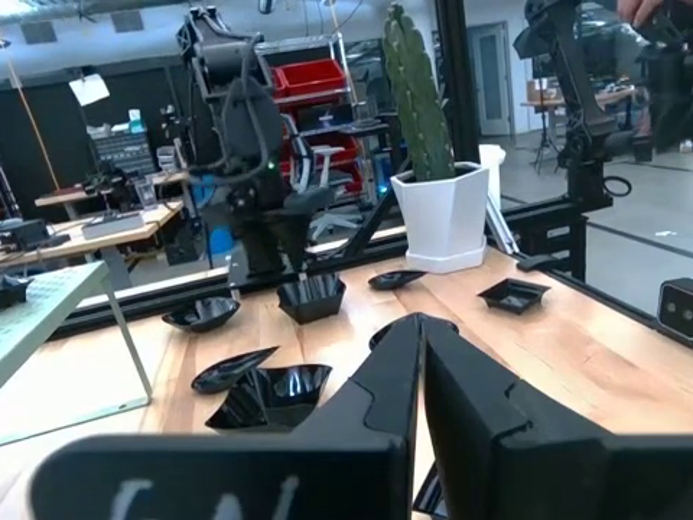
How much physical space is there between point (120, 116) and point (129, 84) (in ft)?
0.80

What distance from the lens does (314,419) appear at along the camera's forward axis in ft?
0.21

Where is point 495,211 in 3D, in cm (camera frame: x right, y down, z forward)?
(23.2, -7.5, 71.0)

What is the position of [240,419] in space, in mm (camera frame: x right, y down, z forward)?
(-85, 129, 381)

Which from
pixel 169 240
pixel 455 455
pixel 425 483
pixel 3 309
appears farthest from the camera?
pixel 169 240

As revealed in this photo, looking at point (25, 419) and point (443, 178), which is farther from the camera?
point (443, 178)

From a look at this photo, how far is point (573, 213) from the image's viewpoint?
84.8cm

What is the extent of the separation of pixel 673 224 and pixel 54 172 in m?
4.39

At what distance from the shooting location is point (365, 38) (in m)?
3.88

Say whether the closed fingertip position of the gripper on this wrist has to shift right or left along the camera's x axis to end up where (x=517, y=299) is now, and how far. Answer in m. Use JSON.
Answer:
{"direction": "right", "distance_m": 0.186}

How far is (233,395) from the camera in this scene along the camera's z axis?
0.40 meters

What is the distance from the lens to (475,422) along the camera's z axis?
0.217 ft

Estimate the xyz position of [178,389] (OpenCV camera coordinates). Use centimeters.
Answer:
(-17.8, 13.8, 50.9)

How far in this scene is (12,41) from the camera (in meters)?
3.34

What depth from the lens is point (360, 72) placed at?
386.0cm

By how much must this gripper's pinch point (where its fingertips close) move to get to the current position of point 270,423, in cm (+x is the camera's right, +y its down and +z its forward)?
(-7.7, 10.9, 26.3)

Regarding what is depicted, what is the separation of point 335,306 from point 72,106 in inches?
144.29

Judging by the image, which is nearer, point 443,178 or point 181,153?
point 443,178

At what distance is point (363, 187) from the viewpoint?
3849mm

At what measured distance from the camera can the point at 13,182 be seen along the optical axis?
3429 millimetres

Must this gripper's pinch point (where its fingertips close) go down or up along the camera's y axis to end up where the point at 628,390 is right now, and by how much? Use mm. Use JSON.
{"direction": "down", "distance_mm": 87}

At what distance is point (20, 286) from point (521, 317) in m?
0.47

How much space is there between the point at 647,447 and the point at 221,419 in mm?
391

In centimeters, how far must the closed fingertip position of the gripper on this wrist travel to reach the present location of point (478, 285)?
53.7

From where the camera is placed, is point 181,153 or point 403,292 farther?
point 181,153

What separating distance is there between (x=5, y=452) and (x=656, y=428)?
566mm

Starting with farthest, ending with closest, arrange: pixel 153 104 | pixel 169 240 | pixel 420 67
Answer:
pixel 153 104, pixel 169 240, pixel 420 67
